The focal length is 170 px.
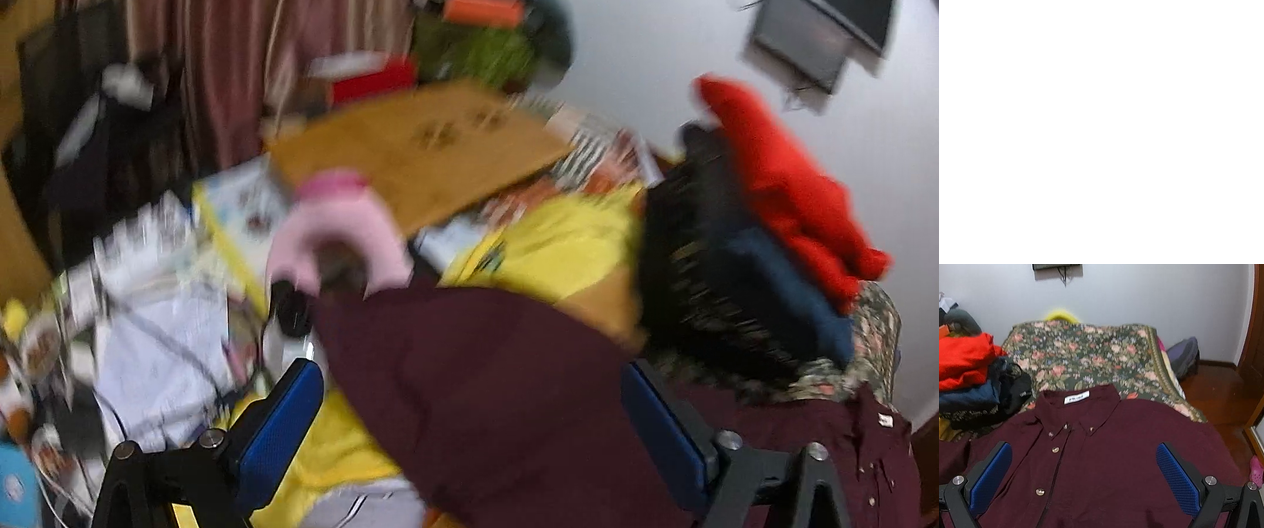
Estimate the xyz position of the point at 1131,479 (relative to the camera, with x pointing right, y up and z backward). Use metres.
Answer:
(0.044, -0.117, -0.219)

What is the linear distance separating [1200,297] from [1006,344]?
1733mm

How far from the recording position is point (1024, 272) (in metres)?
1.091

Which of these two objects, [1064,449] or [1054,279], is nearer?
[1064,449]

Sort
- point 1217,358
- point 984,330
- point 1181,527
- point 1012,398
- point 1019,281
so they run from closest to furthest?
point 1181,527 < point 1012,398 < point 1019,281 < point 984,330 < point 1217,358

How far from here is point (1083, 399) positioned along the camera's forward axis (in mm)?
393

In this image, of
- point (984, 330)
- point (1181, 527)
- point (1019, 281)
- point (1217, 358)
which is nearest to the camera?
point (1181, 527)

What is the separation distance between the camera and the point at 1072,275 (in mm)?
1171

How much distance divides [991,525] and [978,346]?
0.421m

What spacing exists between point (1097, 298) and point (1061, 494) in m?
1.490

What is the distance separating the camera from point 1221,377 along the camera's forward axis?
1.590 m

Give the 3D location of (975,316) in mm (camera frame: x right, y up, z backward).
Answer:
(-1247, 820, -1257)

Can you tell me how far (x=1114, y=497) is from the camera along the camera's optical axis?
7.76 inches

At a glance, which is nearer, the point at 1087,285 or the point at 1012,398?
the point at 1012,398

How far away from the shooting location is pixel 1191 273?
1.138 meters

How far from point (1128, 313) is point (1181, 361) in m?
0.641

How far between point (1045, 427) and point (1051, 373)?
0.202 metres

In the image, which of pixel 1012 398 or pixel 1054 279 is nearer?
pixel 1012 398

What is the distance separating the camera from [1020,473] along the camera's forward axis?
0.798 feet

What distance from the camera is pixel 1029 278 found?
1138 millimetres

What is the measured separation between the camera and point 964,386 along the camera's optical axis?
30.3cm

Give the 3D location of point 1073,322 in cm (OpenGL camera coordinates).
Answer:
(-24.6, 67.8, -144.9)

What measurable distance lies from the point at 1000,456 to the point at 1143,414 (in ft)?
0.967
